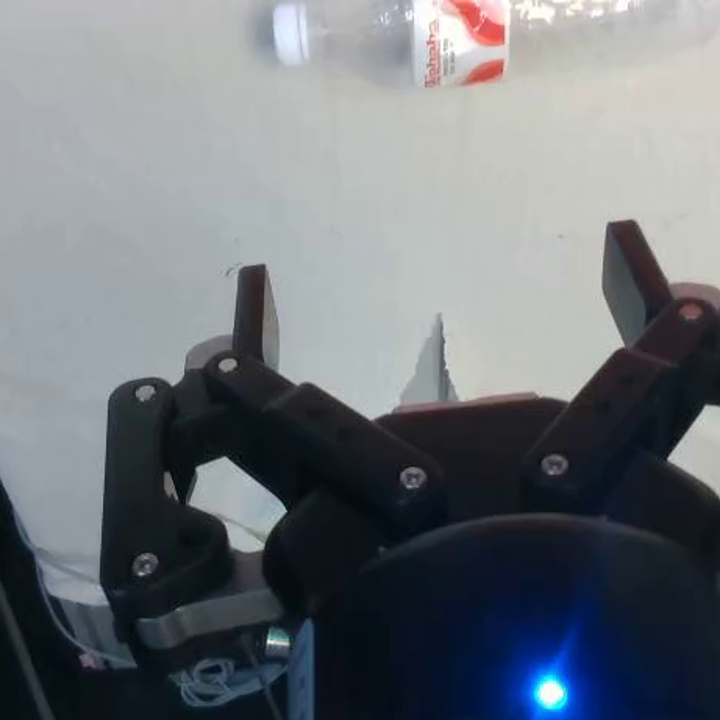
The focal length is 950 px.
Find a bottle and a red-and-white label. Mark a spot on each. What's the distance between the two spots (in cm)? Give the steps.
Bottle: pixel (511, 47), depth ≈ 48.3 cm
Red-and-white label: pixel (459, 35), depth ≈ 47.8 cm
Difference across the image ≈ 2.7 cm
Depth difference = 48.3 − 47.8 = 0.5 cm
Total distance = √(difference across the image² + depth difference²) = √(2.7² + 0.5²) = 2.7 cm
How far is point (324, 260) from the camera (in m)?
0.657
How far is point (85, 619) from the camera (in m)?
1.004
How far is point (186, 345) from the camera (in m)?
0.715
